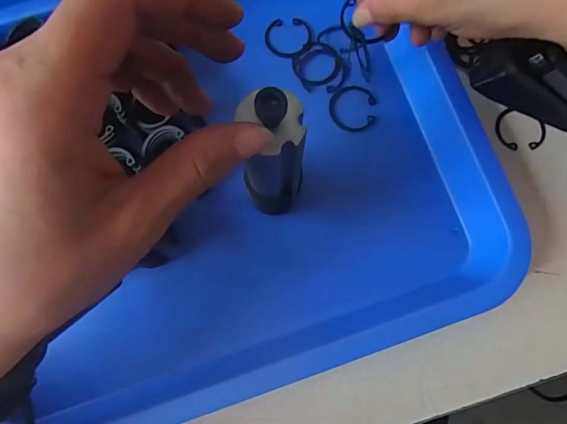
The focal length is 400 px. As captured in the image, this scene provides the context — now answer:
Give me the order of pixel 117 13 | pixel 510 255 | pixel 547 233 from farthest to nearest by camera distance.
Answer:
pixel 547 233 > pixel 510 255 > pixel 117 13

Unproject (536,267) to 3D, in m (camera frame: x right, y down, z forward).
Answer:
(0.179, 0.039, 0.282)

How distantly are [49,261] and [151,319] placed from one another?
17.1 cm

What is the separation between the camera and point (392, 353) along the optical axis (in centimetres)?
27.1

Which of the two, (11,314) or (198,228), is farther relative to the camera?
(198,228)

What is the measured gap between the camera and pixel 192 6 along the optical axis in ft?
0.402

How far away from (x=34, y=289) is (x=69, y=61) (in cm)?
6.5

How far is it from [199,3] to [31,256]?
9.0 cm

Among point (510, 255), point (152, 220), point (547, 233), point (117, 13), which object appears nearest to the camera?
point (117, 13)

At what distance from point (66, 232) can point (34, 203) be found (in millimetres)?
11

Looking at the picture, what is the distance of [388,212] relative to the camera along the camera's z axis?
29.1 cm

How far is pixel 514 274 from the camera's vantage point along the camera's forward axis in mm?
245

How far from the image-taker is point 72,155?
4.27 inches

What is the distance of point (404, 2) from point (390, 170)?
11.6cm

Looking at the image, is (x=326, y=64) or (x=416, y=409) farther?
(x=326, y=64)

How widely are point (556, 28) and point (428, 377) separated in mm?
215

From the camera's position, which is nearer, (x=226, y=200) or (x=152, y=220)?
(x=152, y=220)

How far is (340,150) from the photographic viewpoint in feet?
0.974

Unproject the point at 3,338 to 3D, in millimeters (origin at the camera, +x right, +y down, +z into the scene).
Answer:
(-86, 39, 122)

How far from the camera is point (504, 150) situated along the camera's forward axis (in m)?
0.299

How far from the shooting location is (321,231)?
0.293 metres

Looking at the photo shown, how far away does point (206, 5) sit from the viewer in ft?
0.415

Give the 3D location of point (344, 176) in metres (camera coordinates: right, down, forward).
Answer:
(0.045, -0.027, 0.296)
